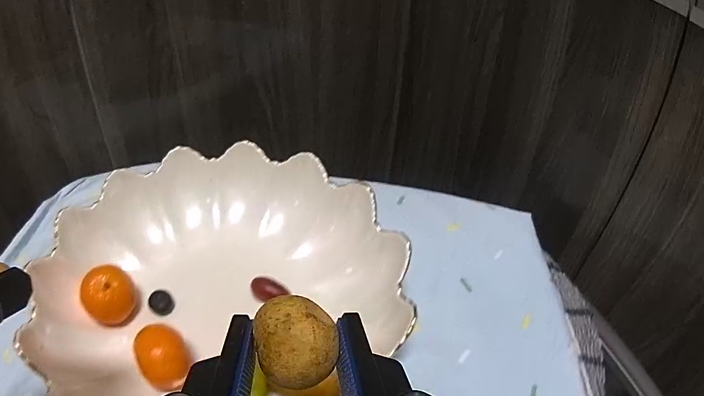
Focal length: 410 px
Measured from the camera, the scalloped white bowl at <194, 227> is 14.1 inches away.
Edge to edge, the tan speckled fruit at <296, 341> spans 0.9 inches.
The distance separating the scalloped white bowl at <194, 227> and the tan speckled fruit at <296, 341> is roughly 10.7 inches.
